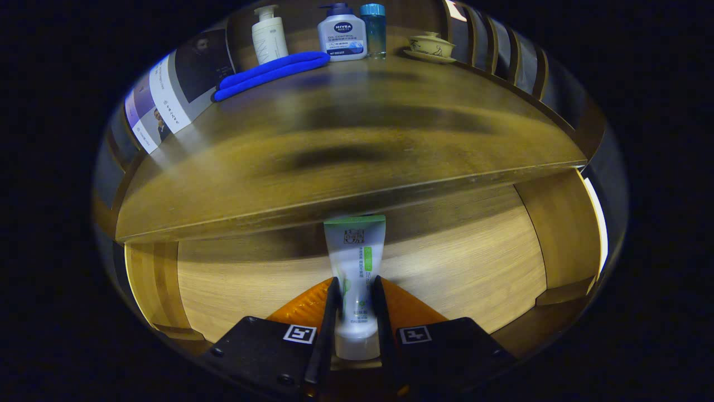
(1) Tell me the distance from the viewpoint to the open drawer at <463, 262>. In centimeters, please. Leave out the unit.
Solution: 14.4
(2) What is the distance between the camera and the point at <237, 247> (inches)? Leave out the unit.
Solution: 6.4
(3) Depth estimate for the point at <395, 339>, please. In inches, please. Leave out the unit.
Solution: 2.4
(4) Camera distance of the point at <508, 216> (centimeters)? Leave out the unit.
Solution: 16.0
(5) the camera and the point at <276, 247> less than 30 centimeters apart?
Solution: yep
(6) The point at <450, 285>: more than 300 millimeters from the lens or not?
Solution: nope
